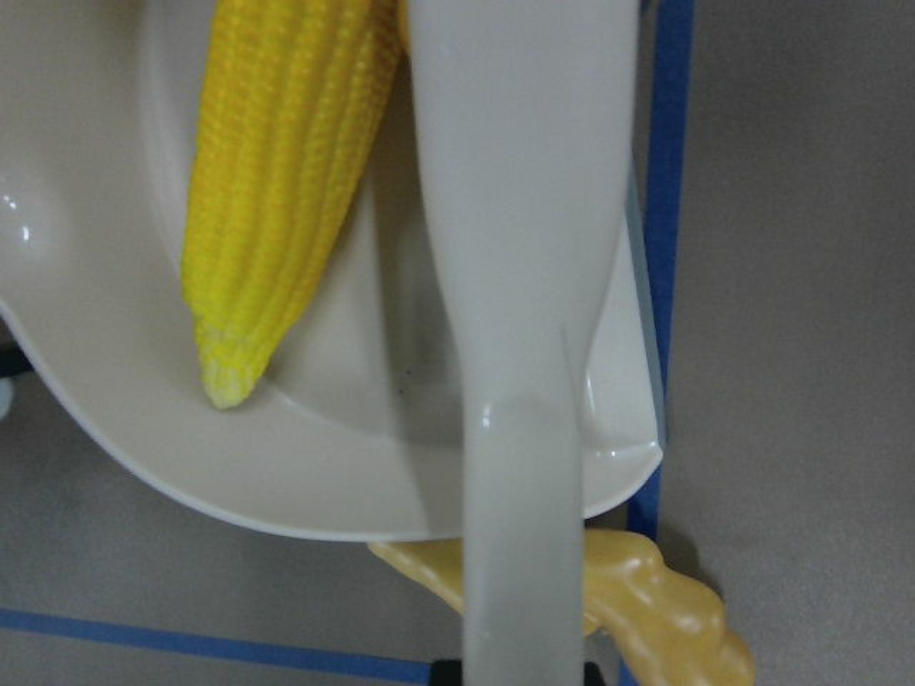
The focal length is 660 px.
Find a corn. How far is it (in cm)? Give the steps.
Location: (300, 70)
Edges: (191, 187), (346, 210)
Size in pixels = √((346 - 191)² + (210 - 187)²) = 157 px
Physical size ≈ 4.2 cm
Distance = focal length × physical size / size in pixels = 660 × 4.2 / 157 = 17.7 cm
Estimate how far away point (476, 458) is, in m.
0.118
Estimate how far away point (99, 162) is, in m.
0.205
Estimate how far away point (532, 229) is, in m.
0.115
